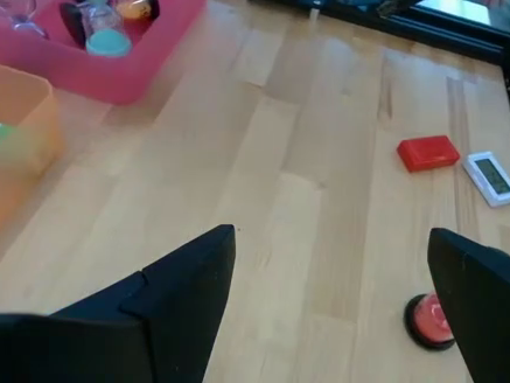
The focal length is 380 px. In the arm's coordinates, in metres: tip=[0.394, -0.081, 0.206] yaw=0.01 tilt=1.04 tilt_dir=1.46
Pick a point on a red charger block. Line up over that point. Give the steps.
Red charger block: at (427, 153)
Spot straight below the gripper: (249, 382)
Error right in the image ≈ 0.176 m
Error up in the image ≈ 0.228 m
Image right, in the arm's axes = (cos(yaw), sin(yaw)) = (cos(0.01), sin(0.01)) = (1.000, 0.010)
Image up, in the arm's axes = (-sin(yaw), cos(yaw)) = (-0.010, 1.000)
Move = error right × image right + error up × image up = 0.176 × (1.000, 0.010) + 0.228 × (-0.010, 1.000) = (0.174, 0.230) m
Goal = tip + move = (0.394, -0.081) + (0.174, 0.230) = (0.568, 0.149) m
Length of the move = √(0.174² + 0.230²) = 0.288 m
Already lined up (within 0.02 m)? 0.288 ≥ 0.02, so no
